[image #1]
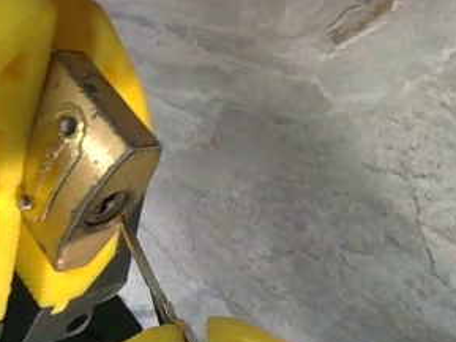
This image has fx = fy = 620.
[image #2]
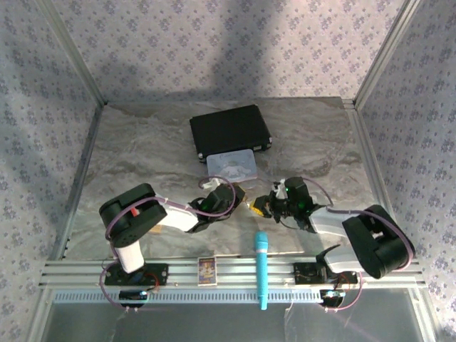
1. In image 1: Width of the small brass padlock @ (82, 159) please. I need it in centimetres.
roughly 2.1 cm
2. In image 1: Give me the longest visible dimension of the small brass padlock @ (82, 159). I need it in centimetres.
roughly 3.3 cm
